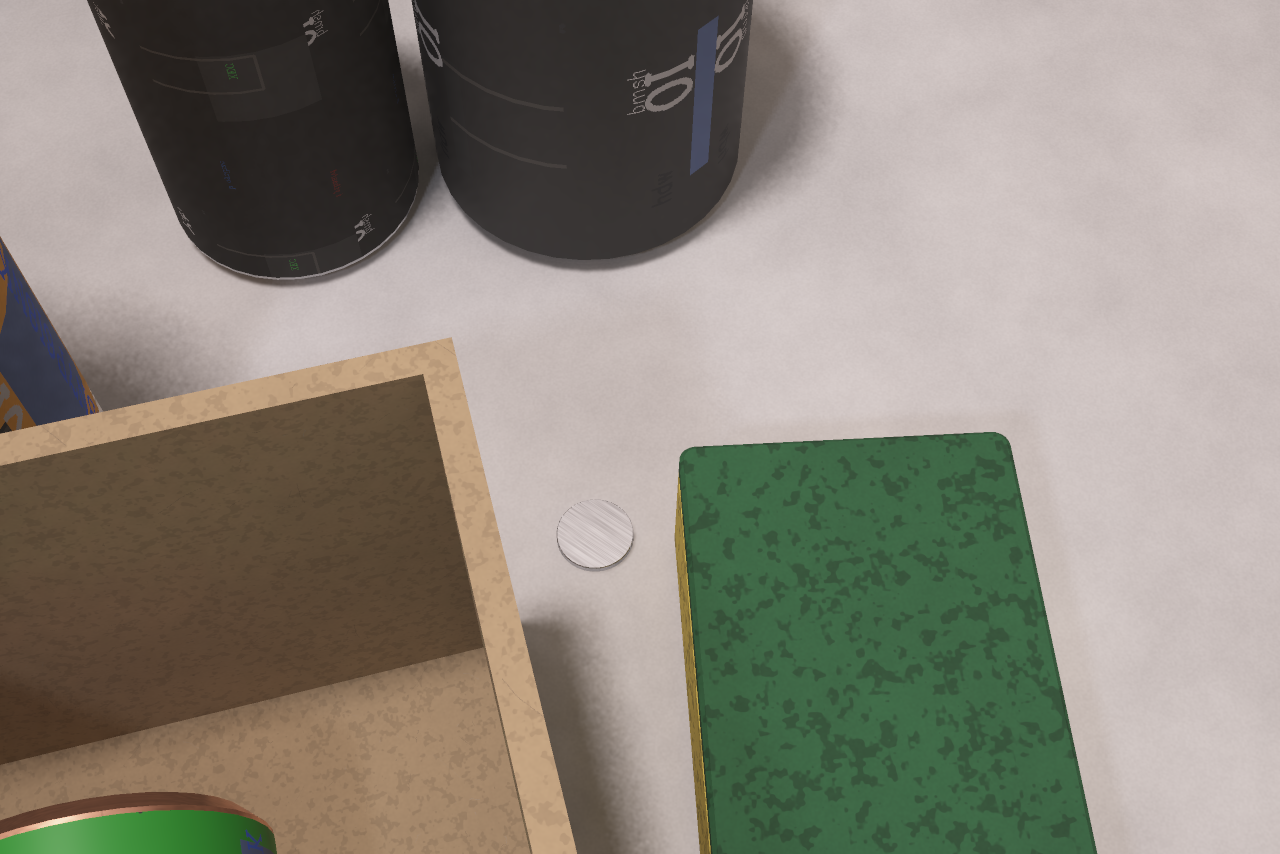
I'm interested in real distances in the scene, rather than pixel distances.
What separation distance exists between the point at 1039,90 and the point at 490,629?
0.928 feet

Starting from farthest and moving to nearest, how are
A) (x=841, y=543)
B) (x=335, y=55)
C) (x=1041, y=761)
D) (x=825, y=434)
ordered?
(x=825, y=434), (x=335, y=55), (x=841, y=543), (x=1041, y=761)

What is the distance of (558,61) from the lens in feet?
1.084

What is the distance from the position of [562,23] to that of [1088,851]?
0.649ft

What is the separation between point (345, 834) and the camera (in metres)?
0.321

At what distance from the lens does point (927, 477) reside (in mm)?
322

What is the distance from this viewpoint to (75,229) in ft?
1.327

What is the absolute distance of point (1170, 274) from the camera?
40.0cm

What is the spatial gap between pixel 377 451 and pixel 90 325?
6.55 inches

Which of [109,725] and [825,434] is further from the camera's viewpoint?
[825,434]

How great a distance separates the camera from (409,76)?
43.3 centimetres

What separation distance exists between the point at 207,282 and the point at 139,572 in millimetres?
142

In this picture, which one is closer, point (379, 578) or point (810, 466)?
point (379, 578)

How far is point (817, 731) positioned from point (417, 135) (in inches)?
8.43

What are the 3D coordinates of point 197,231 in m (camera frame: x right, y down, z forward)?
(-0.114, -0.050, 0.386)

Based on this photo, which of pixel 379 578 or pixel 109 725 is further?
pixel 109 725

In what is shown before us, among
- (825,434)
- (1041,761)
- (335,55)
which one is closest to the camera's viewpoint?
(1041,761)

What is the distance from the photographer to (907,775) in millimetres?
290

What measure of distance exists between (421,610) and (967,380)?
15.4cm

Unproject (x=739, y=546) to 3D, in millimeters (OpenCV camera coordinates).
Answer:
(21, 25, 314)

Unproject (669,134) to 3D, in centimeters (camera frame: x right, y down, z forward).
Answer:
(0.7, -7.0, 35.9)

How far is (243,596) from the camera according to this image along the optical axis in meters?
0.290

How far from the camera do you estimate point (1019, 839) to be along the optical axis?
284 mm
